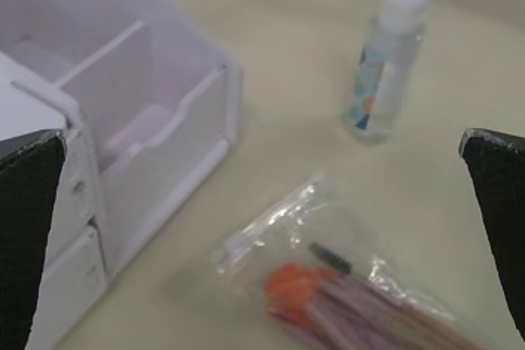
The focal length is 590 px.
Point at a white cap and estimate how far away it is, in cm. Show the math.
Location: (405, 0)
Edge pixels: (383, 3), (424, 12)
Size in pixels = sqrt((424 - 383)^2 + (12 - 3)^2) = 42 px
Real size: about 2.2 cm
Depth = focal length * real size / size in pixels = 590 * 2.2 / 42 = 30.9 cm
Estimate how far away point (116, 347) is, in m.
0.281
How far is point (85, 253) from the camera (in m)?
0.247
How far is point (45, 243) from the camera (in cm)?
9.2
